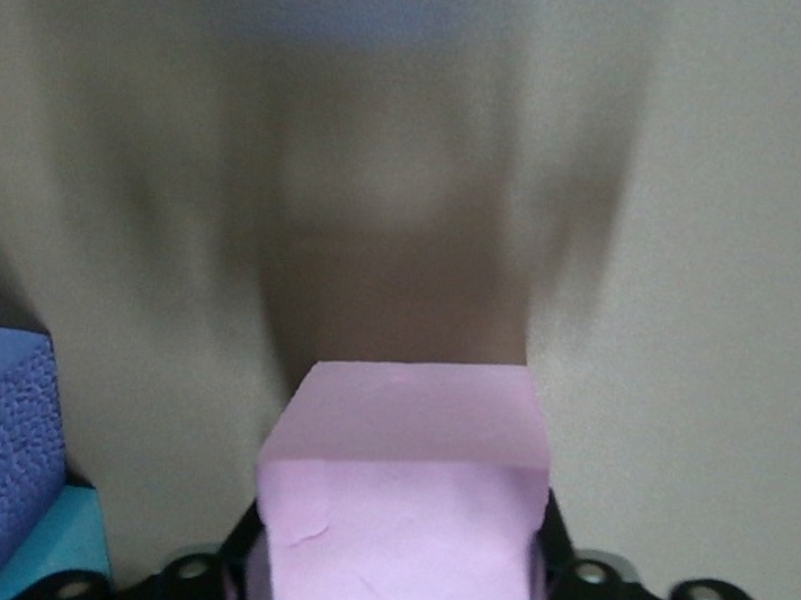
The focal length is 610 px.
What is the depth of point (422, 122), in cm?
15.0
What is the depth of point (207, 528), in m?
0.210
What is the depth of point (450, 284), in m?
0.169
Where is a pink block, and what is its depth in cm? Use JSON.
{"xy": [405, 472], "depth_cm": 12.6}
